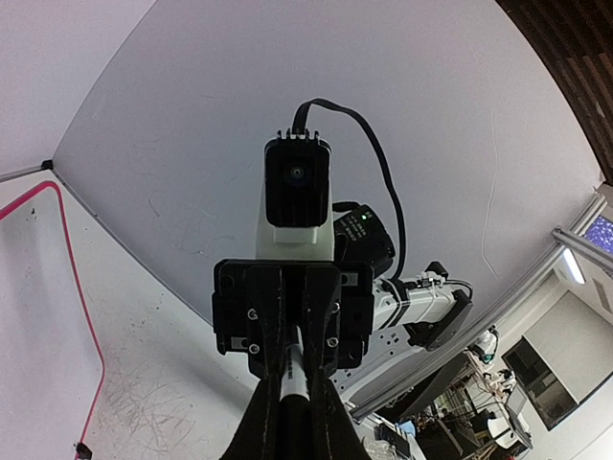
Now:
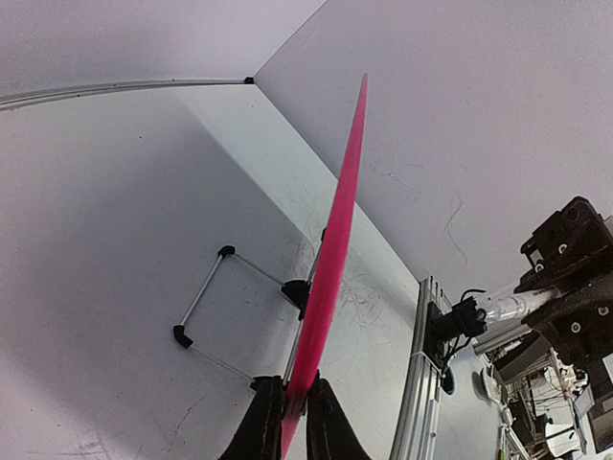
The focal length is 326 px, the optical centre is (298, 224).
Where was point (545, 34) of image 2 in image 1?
[370, 48]
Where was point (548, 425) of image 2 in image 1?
[490, 420]
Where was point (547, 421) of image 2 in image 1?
[488, 416]
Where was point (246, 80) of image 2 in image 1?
[43, 165]
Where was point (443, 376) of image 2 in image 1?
out of view
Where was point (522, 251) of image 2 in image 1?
moved
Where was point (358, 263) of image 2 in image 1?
[160, 371]
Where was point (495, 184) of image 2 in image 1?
hidden
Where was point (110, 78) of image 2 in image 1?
out of view
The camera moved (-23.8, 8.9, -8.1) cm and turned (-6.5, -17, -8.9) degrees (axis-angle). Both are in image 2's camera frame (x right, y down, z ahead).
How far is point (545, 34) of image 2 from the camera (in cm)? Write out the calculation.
In image 1: (370, 48)
Lens distortion: too large to triangulate
Estimated depth ≈ 51.9 cm
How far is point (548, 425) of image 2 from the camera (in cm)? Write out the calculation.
In image 1: (490, 420)
Lens distortion: too large to triangulate
Estimated depth ≈ 258.3 cm
